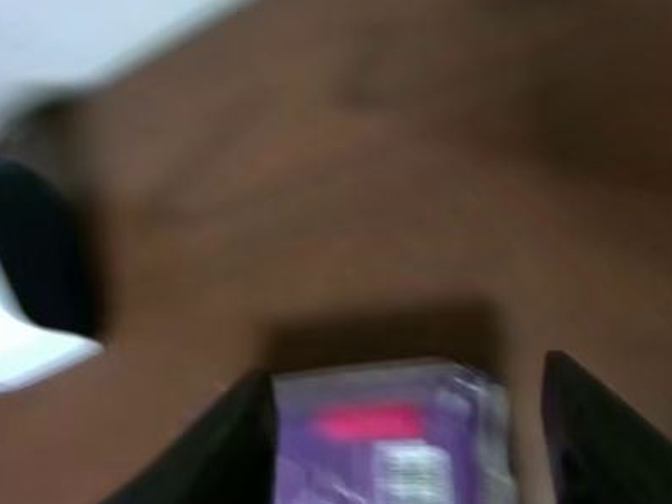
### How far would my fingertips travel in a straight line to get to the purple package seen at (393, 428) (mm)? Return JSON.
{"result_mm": 105}

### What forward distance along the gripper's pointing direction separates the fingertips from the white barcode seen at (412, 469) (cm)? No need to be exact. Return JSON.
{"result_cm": 6}

